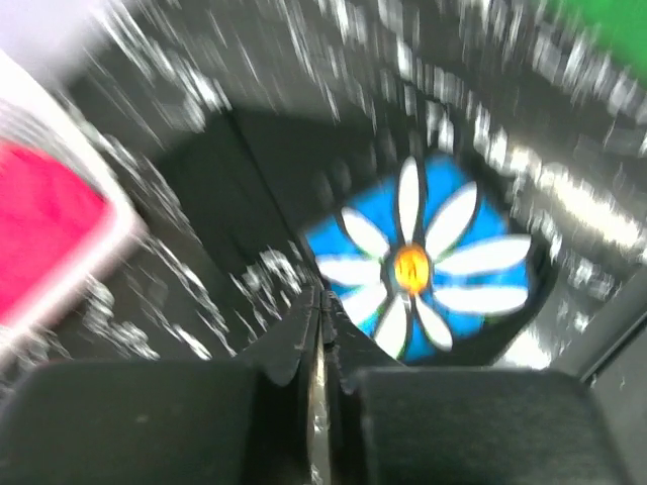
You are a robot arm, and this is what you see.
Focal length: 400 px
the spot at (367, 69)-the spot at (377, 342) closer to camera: the spot at (377, 342)
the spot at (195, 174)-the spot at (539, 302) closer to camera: the spot at (539, 302)
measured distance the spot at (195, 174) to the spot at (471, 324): 0.366 meters
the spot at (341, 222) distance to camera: 0.454 meters
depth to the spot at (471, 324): 0.404 meters
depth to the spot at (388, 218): 0.434 meters
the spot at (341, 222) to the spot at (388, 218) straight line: 0.055 meters
